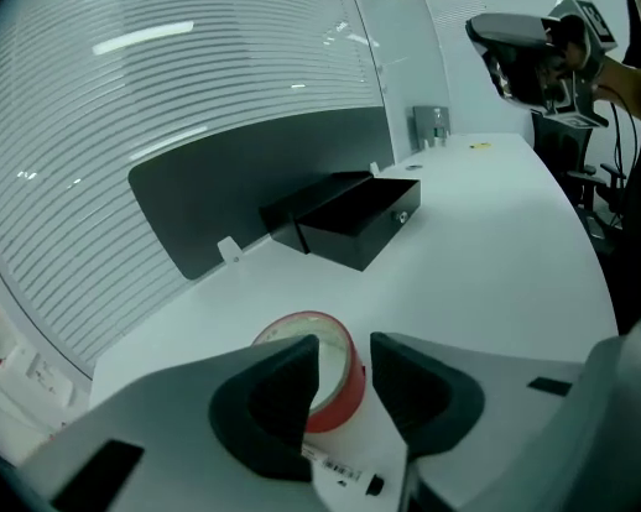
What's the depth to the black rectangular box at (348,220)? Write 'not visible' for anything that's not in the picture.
37.8 cm.
